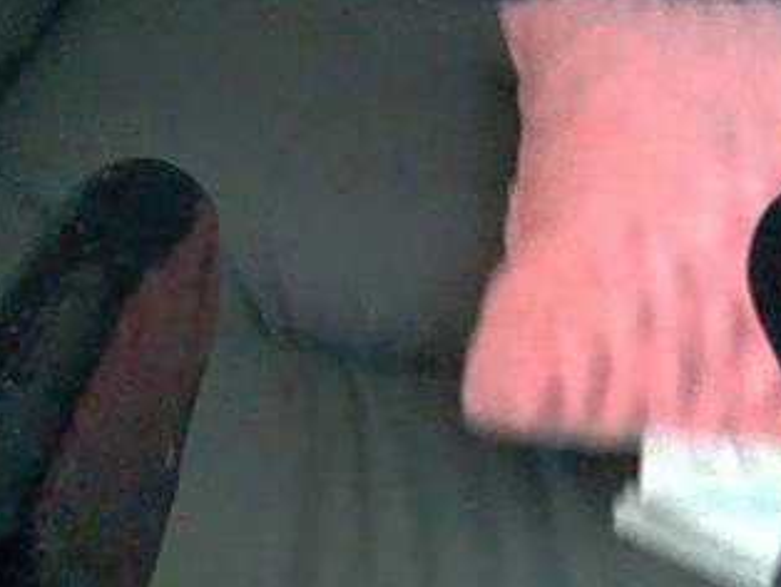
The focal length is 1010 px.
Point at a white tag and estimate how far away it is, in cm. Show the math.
Pixel: (710, 503)
Endpoints: (688, 567), (740, 446)
Size in the image = √((740 − 688)² + (567 − 446)²) = 132 px
True size ≈ 4.0 cm
Distance = focal length × true size / size in the image = 1010 × 4.0 / 132 = 30.6 cm
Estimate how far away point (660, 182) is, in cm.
31.0
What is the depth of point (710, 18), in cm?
39.2
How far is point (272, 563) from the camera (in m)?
0.280
